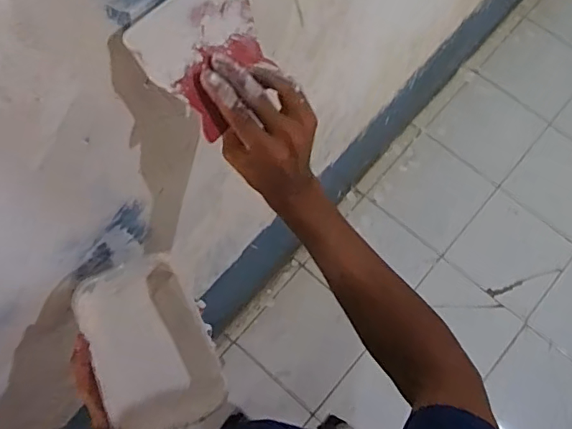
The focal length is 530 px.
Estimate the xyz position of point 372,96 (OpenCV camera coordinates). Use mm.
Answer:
(185, -251, 1133)

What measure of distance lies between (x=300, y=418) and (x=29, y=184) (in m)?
1.291

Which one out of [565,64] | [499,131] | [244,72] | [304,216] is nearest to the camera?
[244,72]

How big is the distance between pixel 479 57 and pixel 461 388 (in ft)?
5.452

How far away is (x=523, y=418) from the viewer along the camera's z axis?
1.585 meters

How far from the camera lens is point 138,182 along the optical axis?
1.897 feet

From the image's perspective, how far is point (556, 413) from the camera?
1.570 meters

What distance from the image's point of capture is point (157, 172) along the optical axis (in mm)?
602

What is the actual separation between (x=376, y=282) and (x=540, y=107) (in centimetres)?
178.2

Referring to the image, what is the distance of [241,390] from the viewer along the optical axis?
1597 mm

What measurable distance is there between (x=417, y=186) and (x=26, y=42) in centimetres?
151.7

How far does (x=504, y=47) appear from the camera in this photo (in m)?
2.027

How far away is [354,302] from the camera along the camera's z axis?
503mm

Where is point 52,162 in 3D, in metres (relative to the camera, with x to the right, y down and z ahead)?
(-0.195, -0.044, 0.447)

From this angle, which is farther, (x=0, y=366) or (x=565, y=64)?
(x=565, y=64)

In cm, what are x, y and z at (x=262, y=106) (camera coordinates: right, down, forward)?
(-1.9, -9.0, 44.2)

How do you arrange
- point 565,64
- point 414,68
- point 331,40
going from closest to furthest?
point 331,40 → point 414,68 → point 565,64

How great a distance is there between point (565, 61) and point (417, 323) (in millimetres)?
1870

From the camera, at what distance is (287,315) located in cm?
159.8

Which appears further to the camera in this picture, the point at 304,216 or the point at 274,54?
the point at 274,54

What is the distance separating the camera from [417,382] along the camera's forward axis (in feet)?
1.558

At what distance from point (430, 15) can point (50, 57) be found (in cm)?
89.9

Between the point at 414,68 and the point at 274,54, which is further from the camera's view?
the point at 414,68
